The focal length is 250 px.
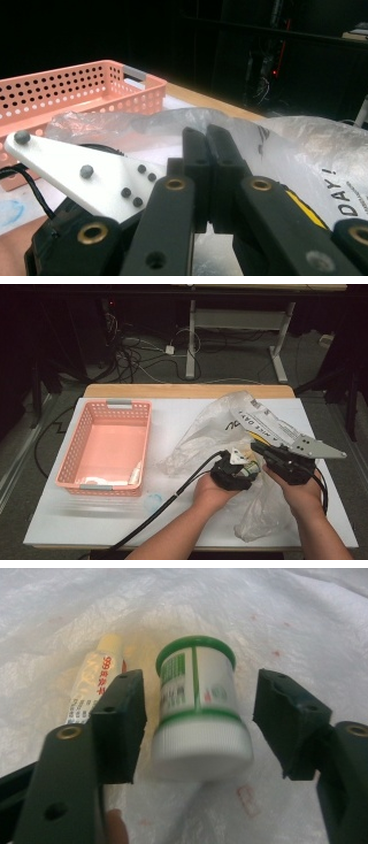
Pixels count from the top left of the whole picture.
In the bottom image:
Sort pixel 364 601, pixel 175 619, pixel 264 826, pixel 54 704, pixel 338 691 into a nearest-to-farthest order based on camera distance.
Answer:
pixel 264 826
pixel 54 704
pixel 338 691
pixel 175 619
pixel 364 601

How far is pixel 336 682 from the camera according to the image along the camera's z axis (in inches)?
6.16

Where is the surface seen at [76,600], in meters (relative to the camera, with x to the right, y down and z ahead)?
(-0.075, -0.073, 0.174)

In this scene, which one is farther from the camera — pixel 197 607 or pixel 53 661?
pixel 197 607

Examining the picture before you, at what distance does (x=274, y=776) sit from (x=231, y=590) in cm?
15.4

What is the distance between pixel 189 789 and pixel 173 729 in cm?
3.8

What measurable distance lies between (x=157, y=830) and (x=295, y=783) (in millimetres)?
67

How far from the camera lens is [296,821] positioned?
0.353 feet

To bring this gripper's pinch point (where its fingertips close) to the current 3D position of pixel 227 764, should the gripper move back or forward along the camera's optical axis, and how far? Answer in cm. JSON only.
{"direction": "back", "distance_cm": 2.0}

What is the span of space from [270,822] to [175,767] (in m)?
0.052

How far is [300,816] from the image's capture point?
0.109 metres

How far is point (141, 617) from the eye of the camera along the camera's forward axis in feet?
0.560

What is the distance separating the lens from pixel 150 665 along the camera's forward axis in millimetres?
148

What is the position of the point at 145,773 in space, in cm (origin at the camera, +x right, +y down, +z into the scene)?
(-1.7, 3.0, 11.3)

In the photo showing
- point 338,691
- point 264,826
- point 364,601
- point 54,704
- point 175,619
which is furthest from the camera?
point 364,601

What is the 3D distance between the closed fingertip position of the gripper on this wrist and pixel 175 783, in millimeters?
41

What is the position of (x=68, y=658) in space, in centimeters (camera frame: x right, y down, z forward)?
(-6.7, -2.7, 14.4)

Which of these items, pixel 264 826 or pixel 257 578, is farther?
pixel 257 578

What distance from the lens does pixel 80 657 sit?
146mm

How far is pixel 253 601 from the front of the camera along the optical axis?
0.197 metres

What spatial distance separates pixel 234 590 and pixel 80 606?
0.119 metres

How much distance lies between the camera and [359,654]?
17.3cm

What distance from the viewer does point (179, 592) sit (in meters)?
0.192

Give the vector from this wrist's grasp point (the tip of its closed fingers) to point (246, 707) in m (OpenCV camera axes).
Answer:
(0.029, 0.005, 0.031)

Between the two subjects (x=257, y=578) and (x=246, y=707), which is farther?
(x=257, y=578)

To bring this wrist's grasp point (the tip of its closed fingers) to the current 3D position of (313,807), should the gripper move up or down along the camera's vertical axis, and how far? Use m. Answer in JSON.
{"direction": "down", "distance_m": 0.051}
